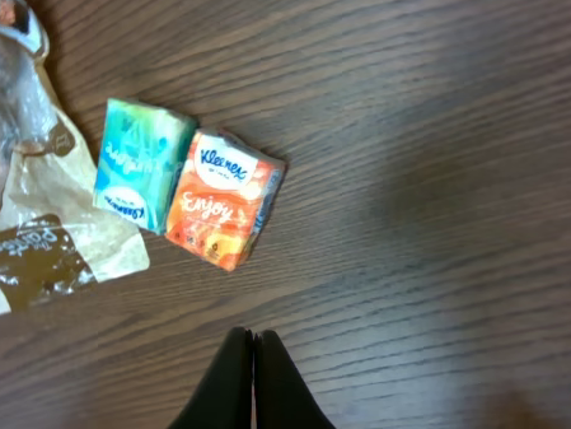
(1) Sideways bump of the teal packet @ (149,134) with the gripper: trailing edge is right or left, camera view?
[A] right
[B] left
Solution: [A] right
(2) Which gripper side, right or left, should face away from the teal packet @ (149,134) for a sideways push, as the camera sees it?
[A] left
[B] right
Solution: [B] right
